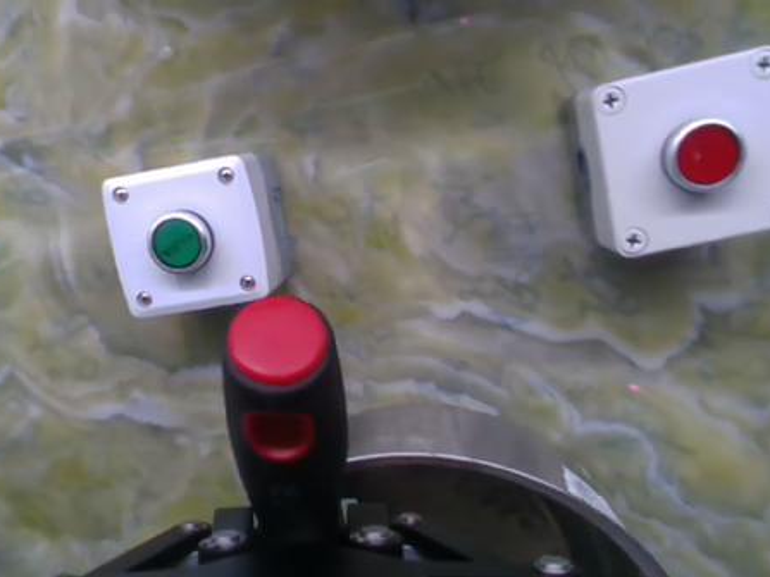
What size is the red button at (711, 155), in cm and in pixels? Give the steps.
Real span ≈ 2.5 cm
Endpoints: (674, 155), (741, 155)
Span in the image = 741 − 674 = 67 px
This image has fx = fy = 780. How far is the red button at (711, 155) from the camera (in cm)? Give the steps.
Distance from the camera = focal length × real span ÷ span in the image = 780 × 2.5 ÷ 67 = 29.1 cm
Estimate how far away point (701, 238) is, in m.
0.328
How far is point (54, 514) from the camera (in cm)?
49.1
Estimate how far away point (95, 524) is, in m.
0.488
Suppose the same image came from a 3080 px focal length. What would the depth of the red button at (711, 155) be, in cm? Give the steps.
Distance from the camera = focal length × real span ÷ span in the image = 3080 × 2.5 ÷ 67 = 114.9 cm
